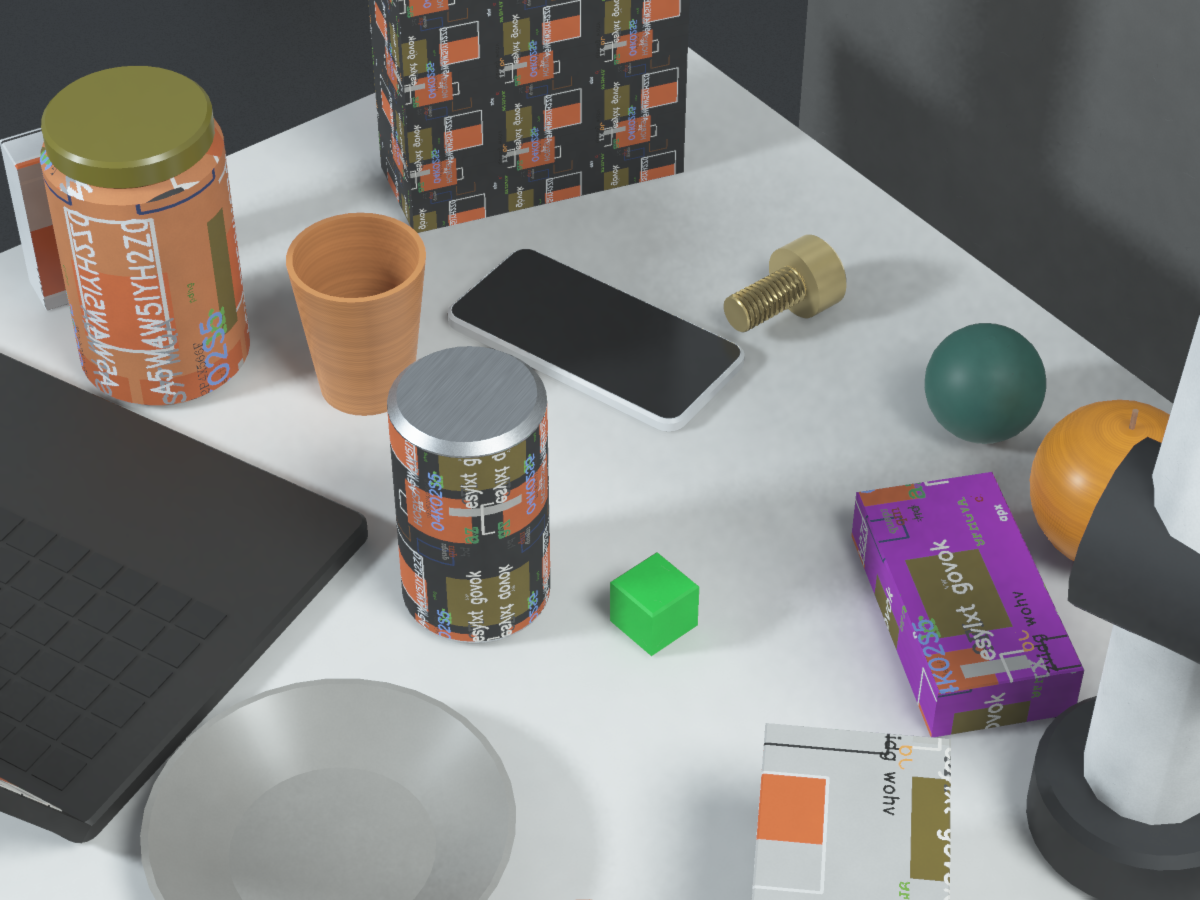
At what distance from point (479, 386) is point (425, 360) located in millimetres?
28

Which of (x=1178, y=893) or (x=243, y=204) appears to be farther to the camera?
(x=243, y=204)

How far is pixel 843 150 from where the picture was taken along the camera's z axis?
1594mm

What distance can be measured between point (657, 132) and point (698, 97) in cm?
8.4

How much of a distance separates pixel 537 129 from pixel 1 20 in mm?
1753

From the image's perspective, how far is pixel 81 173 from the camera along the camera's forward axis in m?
1.06

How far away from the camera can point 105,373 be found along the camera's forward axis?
3.765 feet

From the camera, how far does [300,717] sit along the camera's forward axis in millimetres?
1003

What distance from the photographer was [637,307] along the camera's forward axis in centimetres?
120.2

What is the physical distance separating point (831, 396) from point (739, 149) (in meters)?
0.20

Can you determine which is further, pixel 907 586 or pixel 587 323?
pixel 587 323

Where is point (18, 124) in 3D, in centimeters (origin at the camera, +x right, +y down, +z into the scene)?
(-64.7, -36.2, 267.6)

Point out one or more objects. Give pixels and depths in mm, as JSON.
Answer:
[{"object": "can", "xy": [471, 492], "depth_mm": 983}, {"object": "block", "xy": [654, 603], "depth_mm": 1034}]

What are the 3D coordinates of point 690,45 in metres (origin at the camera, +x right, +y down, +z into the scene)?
(0.105, -0.469, 2.788)

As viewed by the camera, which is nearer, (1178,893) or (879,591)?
(1178,893)

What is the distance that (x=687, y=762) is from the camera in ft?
3.30

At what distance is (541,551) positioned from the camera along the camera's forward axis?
1.03 metres

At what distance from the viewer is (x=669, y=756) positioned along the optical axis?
100.9 cm
